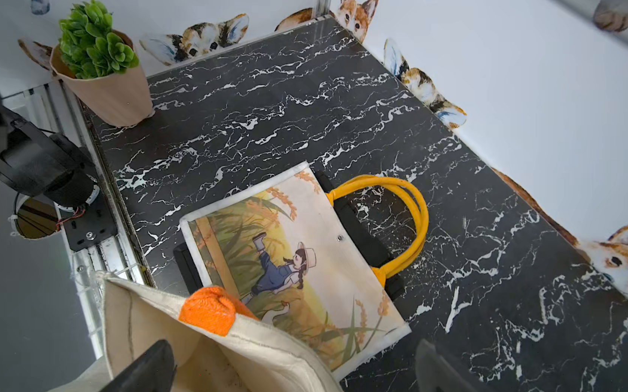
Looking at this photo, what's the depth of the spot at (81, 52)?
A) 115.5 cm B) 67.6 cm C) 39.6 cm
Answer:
C
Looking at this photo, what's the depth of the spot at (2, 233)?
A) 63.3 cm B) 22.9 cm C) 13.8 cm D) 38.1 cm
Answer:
D
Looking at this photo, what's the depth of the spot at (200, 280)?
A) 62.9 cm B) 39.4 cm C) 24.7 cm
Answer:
B
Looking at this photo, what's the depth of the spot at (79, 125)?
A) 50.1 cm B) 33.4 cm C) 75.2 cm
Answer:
A
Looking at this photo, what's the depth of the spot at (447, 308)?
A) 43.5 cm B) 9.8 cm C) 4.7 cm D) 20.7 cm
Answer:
A
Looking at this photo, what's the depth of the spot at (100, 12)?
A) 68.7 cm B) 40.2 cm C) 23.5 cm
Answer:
B
